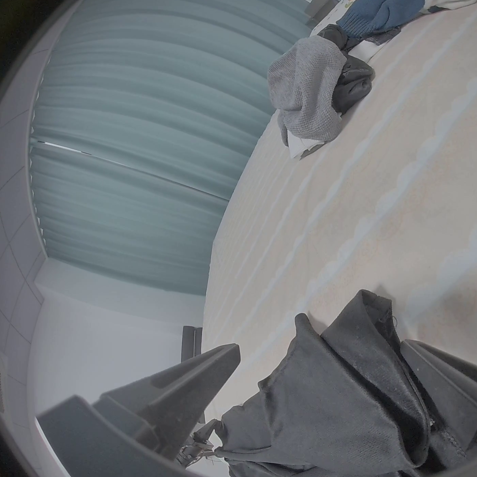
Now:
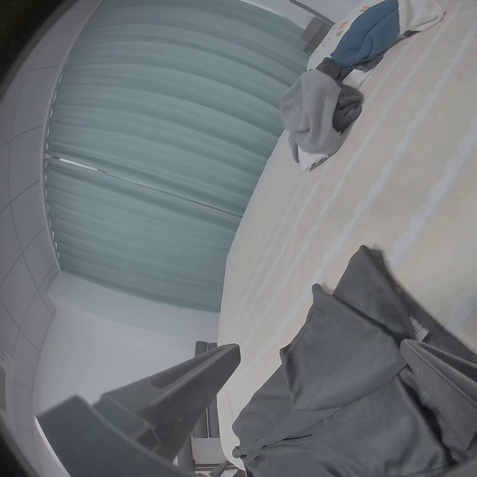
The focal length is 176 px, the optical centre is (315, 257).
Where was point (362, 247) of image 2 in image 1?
[362, 292]
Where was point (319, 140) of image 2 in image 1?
[314, 121]
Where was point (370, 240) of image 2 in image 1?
[373, 279]
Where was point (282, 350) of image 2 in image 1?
[260, 384]
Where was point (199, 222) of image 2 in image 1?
[185, 205]
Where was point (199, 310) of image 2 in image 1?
[187, 294]
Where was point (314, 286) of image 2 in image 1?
[299, 316]
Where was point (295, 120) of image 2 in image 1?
[285, 95]
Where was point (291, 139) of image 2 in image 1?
[281, 118]
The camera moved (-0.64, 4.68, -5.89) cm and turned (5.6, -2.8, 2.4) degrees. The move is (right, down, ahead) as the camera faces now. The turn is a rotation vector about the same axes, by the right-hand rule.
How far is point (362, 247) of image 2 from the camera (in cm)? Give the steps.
In image 1: (362, 292)
Lens distortion: small
Without the rotation = (362, 292) rotated by (-5.6, 2.8, -2.4) degrees = (374, 309)
Disparity in y = 309 − 247 = 62 px
Pixels from centre = 309 − 257 = 52 px
Depth = (focal length × move down − pixels from centre × move ahead) ÷ disparity = (176 × 4.68 − 52 × (-5.89)) ÷ 62 = (823.68 − (-306.28)) ÷ 62 = 1129.96 ÷ 62 = 18.2 cm
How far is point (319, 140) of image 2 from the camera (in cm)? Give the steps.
In image 1: (314, 121)
Lens distortion: too large to triangulate
Estimated depth ≈ 27.8 cm
